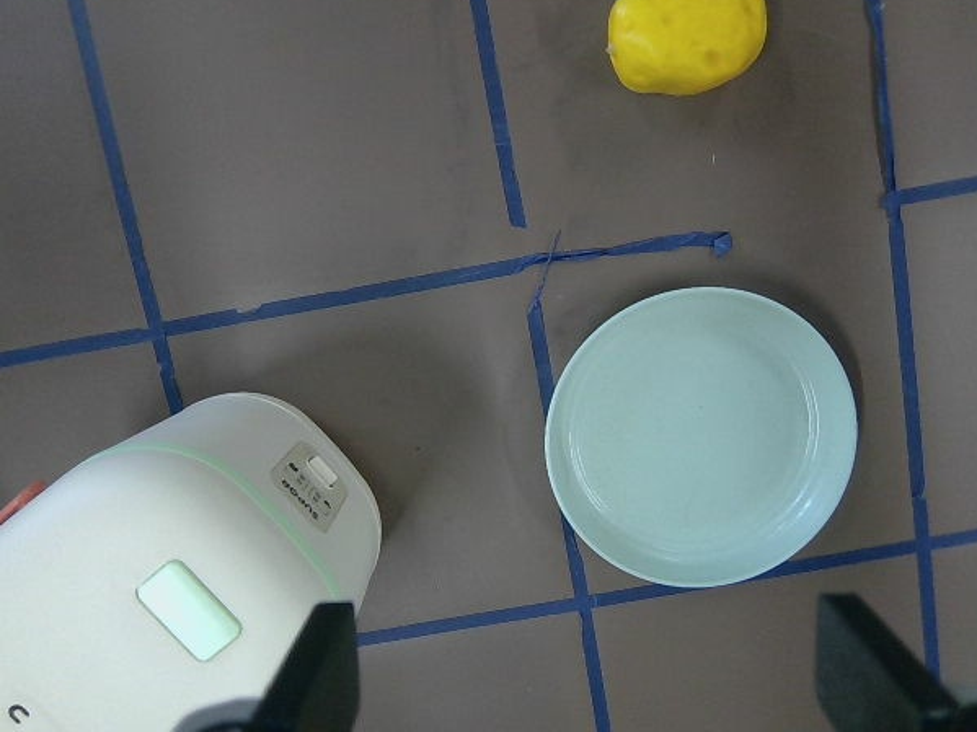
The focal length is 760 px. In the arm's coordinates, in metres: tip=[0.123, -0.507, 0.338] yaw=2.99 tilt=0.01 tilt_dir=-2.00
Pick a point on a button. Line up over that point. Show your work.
Button: at (323, 475)
Going straight down, the gripper lands at: (544, 375)
Error right in the picture ≈ -0.127 m
Error up in the picture ≈ -0.043 m
Picture right, in the arm's axes = (cos(yaw), sin(yaw)) = (cos(2.99), sin(2.99)) = (-0.989, 0.151)
Picture up, in the arm's axes = (-sin(yaw), cos(yaw)) = (-0.151, -0.989)
Move = error right × picture right + error up × picture up = -0.127 × (-0.989, 0.151) + (-0.043) × (-0.151, -0.989) = (0.132, 0.023) m
New position = tip + move = (0.123, -0.507) + (0.132, 0.023) = (0.255, -0.484) m
Distance to move = √(0.132² + 0.023²) = 0.134 m
Lined up before the move (within 0.02 m)? 0.134 ≥ 0.02, so no
